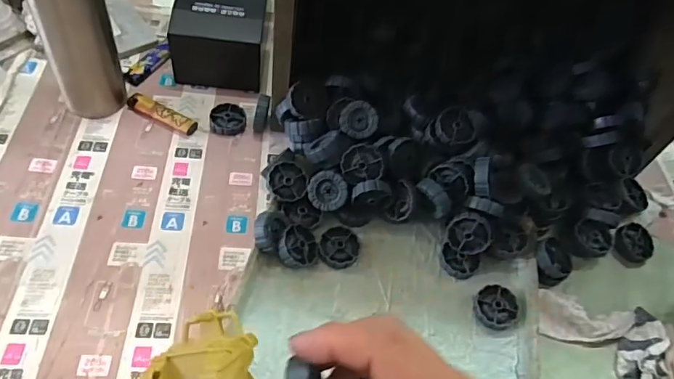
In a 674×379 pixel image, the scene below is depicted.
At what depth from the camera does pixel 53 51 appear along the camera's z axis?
464 mm

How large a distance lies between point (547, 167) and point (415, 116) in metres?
0.169

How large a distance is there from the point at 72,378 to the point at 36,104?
302 millimetres

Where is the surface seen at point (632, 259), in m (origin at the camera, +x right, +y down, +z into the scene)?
(0.300, 0.071, 0.502)

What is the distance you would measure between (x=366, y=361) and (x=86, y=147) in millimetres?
405

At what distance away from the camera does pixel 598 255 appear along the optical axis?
0.483 metres

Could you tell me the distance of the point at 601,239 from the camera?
1.612 ft

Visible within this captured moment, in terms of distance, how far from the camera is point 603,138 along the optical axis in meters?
0.523

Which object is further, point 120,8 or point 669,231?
point 120,8

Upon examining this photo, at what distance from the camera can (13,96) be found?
531 mm

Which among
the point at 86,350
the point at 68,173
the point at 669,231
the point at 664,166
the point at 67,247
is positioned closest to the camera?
the point at 86,350

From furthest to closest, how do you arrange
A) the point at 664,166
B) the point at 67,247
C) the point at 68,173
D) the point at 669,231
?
the point at 664,166 > the point at 669,231 > the point at 68,173 > the point at 67,247

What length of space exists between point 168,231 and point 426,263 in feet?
0.808

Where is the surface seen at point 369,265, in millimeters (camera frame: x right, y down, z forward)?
(30, 71, 462)

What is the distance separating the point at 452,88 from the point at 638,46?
21.3cm

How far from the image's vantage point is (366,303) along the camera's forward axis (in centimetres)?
44.1

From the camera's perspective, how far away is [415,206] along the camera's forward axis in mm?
466

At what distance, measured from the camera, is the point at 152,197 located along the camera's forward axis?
48.3cm

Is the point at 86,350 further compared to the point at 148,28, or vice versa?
the point at 148,28

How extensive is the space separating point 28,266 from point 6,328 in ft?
0.181

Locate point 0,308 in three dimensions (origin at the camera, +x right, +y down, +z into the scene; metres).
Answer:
(-0.274, 0.097, 0.402)

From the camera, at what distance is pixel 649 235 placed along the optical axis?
511 millimetres
